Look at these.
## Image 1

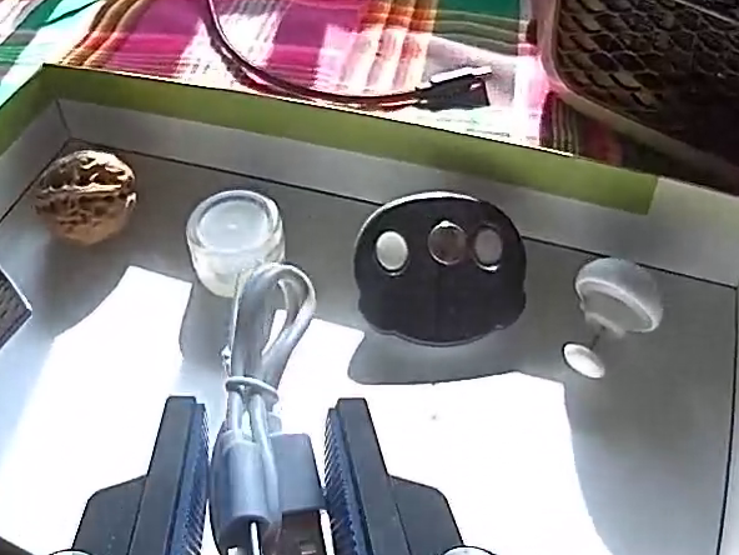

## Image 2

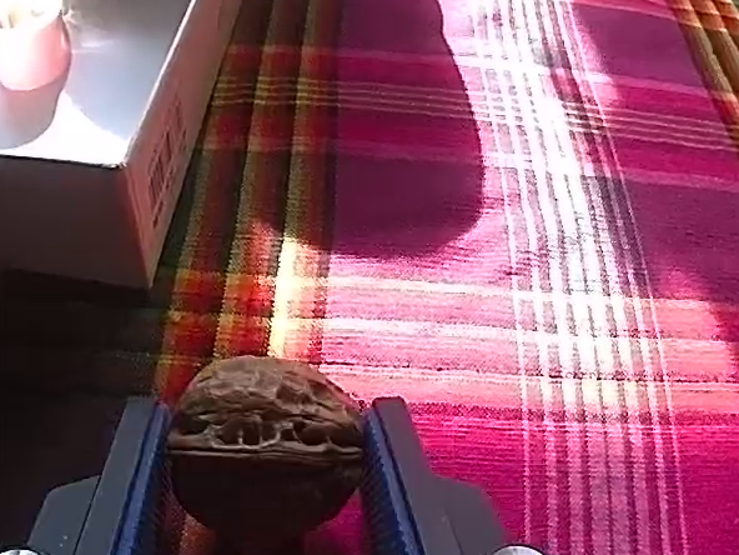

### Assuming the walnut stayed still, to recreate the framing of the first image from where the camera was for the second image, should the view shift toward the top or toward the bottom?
toward the bottom

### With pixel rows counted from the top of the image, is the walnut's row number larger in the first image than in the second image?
no

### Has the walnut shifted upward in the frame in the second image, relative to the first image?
no

